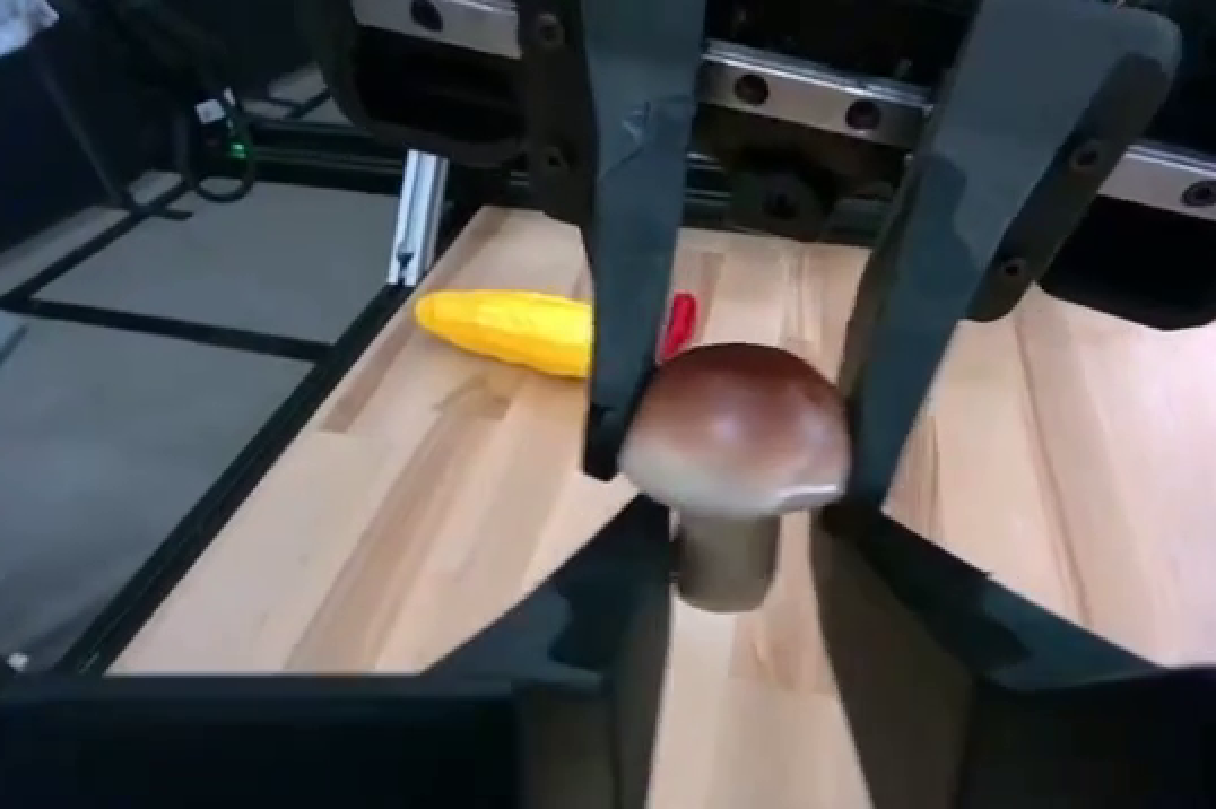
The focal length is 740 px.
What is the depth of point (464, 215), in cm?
53.1
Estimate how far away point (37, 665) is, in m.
0.275
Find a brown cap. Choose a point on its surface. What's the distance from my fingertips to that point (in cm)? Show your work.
Where the fingertips would meet: at (758, 526), depth ≈ 10.9 cm
Brown cap: at (733, 453), depth ≈ 8.3 cm
Forward = object depth − fingertip depth = 8.3 − 10.9 = -2.6 cm
Right of the fingertips ≈ -0.5 cm
Down from the fingertips ≈ -1.3 cm
Distance = √(forward² + right² + down²) = √((-2.6)² + (-0.5)² + (-1.3)²) = 2.9 cm
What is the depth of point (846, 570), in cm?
9.3
